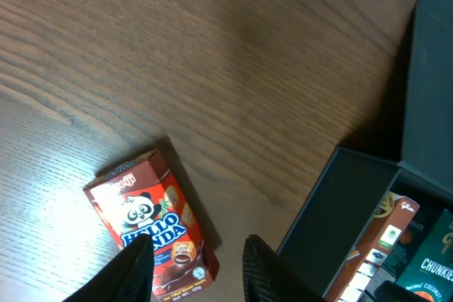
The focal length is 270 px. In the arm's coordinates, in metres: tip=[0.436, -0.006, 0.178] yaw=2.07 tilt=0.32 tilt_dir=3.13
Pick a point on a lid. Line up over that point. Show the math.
Lid: pixel (432, 150)
Going straight down, the gripper lands at: (166, 151)
Offset right in the picture ≈ 0.227 m
Offset up in the picture ≈ 0.012 m
Picture right, in the arm's axes = (cos(yaw), sin(yaw)) = (cos(2.07), sin(2.07)) = (-0.479, 0.878)
Picture up, in the arm's axes = (-sin(yaw), cos(yaw)) = (-0.878, -0.479)
Move = offset right × picture right + offset up × picture up = 0.227 × (-0.479, 0.878) + 0.012 × (-0.878, -0.479) = (-0.119, 0.194) m
Goal = tip + move = (0.436, -0.006) + (-0.119, 0.194) = (0.317, 0.188) m
Length of the move = √((-0.119)² + 0.194²) = 0.228 m
Lined up before moving (within 0.02 m)? 0.228 ≥ 0.02, so no
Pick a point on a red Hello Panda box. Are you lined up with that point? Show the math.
Red Hello Panda box: pixel (136, 196)
Going straight down, the gripper lands at: (166, 151)
Offset right in the picture ≈ -0.028 m
Offset up in the picture ≈ -0.033 m
Picture right, in the arm's axes = (cos(yaw), sin(yaw)) = (cos(2.07), sin(2.07)) = (-0.479, 0.878)
Picture up, in the arm's axes = (-sin(yaw), cos(yaw)) = (-0.878, -0.479)
Move = offset right × picture right + offset up × picture up = -0.028 × (-0.479, 0.878) + (-0.033) × (-0.878, -0.479) = (0.042, -0.009) m
Goal = tip + move = (0.436, -0.006) + (0.042, -0.009) = (0.478, -0.015) m
Length of the move = √(0.042² + (-0.009)²) = 0.043 m
Lined up (within 0.02 m)? 0.043 ≥ 0.02, so no
